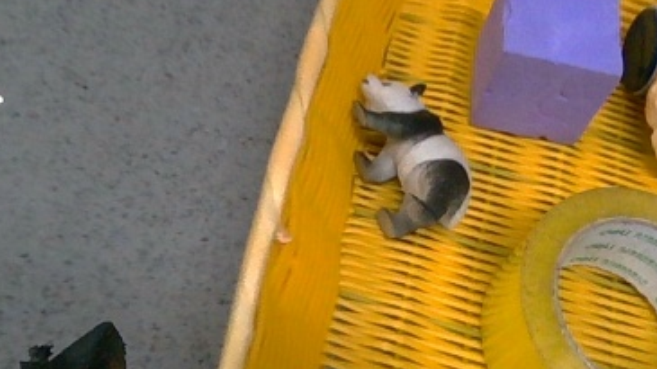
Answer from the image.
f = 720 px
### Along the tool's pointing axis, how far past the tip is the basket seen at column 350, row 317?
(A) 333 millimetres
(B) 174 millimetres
(B)

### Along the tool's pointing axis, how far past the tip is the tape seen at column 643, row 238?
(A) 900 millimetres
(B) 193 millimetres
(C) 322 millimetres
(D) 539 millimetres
(B)

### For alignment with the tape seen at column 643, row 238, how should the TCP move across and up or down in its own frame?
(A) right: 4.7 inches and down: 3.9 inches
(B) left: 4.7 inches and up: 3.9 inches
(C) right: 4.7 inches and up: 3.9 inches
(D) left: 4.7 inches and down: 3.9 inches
(A)

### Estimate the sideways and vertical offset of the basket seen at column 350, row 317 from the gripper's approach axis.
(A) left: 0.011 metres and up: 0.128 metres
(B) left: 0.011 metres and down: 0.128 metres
(B)

